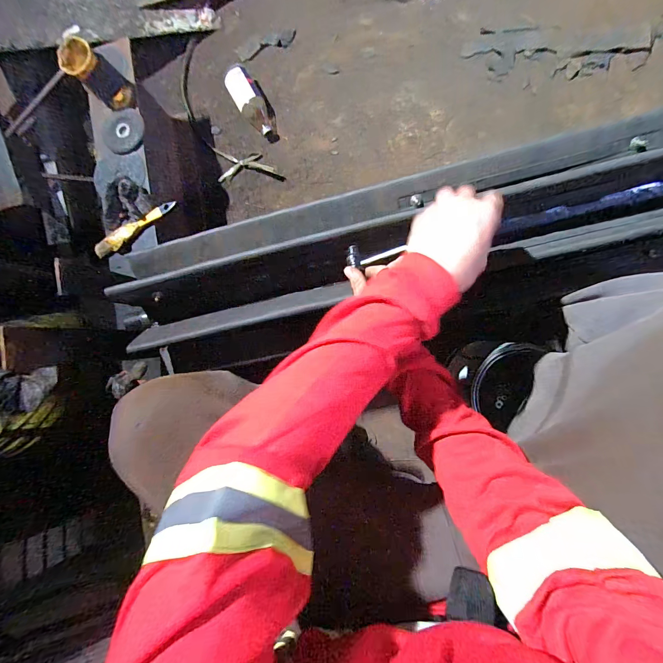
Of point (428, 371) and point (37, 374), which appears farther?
point (37, 374)

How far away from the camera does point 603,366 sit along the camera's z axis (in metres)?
0.305

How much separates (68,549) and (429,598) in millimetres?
541

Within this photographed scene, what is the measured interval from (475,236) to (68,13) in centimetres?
102.6

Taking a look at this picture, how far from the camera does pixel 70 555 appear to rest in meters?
0.491

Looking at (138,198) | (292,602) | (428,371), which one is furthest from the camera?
(138,198)

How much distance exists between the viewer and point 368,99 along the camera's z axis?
773mm

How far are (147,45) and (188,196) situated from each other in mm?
374

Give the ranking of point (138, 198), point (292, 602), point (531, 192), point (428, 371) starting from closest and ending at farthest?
point (292, 602)
point (428, 371)
point (531, 192)
point (138, 198)

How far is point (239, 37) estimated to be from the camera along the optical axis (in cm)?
81.2

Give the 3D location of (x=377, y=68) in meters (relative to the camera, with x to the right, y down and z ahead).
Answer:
(0.113, -0.639, 0.780)

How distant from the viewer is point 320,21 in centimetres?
77.4

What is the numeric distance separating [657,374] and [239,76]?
92.1 centimetres

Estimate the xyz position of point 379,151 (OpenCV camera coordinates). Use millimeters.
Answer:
(113, -425, 757)

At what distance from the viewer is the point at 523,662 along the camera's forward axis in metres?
0.213

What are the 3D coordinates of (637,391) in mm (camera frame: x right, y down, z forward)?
(271, 53, 285)

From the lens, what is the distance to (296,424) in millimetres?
227

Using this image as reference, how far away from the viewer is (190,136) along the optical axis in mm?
810

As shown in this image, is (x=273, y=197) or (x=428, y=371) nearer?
(x=428, y=371)

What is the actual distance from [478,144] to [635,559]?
78.3 cm

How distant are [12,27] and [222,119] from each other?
1.411 ft

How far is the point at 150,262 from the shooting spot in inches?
19.55

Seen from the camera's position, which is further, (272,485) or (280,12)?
(280,12)
